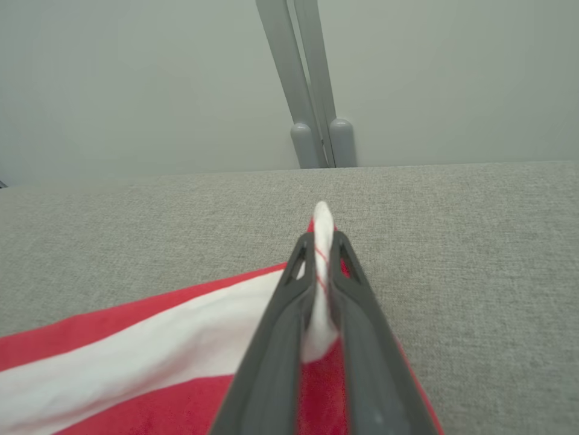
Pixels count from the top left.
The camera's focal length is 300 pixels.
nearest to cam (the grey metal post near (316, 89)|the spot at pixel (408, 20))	the spot at pixel (408, 20)
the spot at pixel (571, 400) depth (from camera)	9.9 cm
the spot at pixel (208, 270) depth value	18.5 cm
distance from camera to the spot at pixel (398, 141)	49.1 cm
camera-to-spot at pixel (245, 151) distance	58.8 cm
